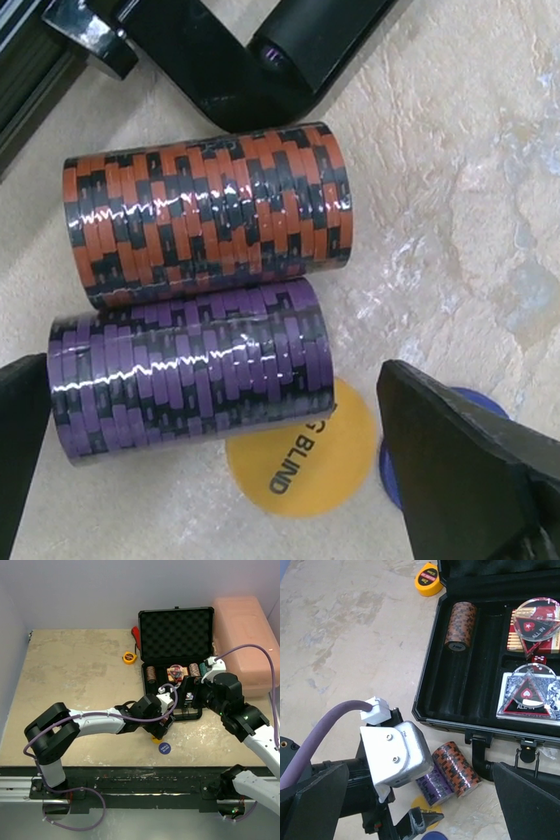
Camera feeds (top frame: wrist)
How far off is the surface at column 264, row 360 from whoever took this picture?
13.6 centimetres.
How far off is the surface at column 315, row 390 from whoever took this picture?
14.0 centimetres.
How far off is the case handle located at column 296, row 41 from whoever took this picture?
14.6 centimetres.
